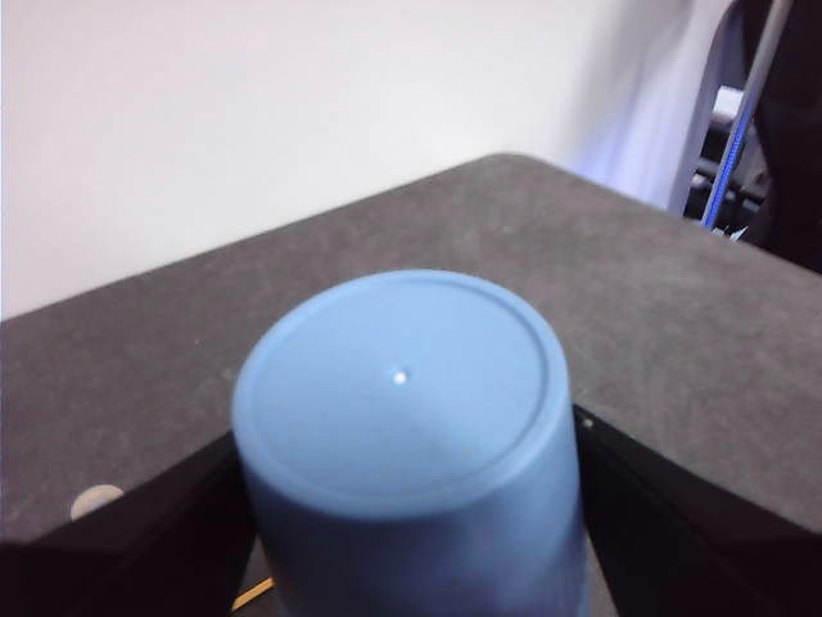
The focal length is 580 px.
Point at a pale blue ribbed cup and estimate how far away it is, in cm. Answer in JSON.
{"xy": [403, 423], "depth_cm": 9.0}
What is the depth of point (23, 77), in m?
0.467
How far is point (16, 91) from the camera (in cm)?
46.8
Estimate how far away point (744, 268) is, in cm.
64.4
